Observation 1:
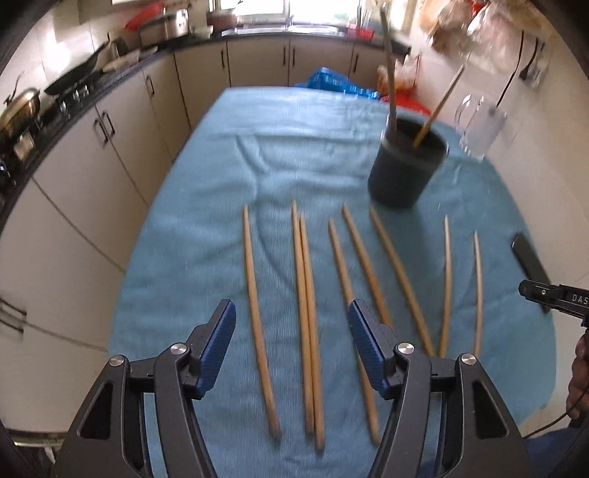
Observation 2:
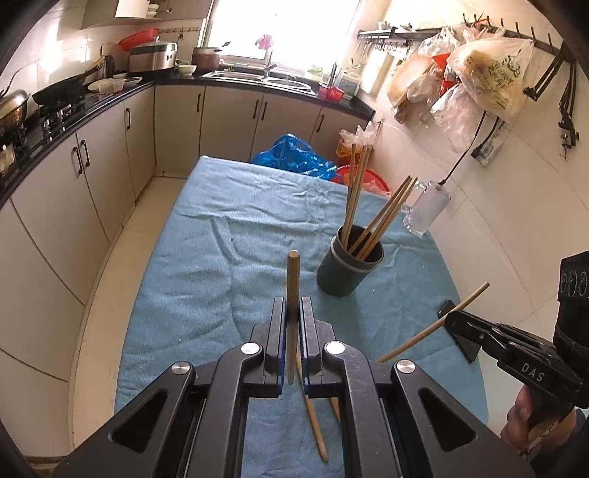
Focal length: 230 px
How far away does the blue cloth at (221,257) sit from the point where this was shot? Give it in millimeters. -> 362
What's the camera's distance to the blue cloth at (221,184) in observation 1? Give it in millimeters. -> 277
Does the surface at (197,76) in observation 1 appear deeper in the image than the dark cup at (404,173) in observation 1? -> Yes.
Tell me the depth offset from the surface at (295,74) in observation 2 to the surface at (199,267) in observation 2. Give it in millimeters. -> -1106
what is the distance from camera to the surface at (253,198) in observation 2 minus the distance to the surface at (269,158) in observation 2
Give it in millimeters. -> -357
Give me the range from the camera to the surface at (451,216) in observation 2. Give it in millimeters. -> 670
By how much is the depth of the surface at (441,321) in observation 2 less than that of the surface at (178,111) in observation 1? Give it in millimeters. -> 1032
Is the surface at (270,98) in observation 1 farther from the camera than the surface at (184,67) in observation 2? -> No.
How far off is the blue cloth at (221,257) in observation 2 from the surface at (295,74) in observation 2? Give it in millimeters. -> 1772
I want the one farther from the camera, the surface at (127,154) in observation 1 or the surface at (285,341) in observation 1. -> surface at (127,154) in observation 1
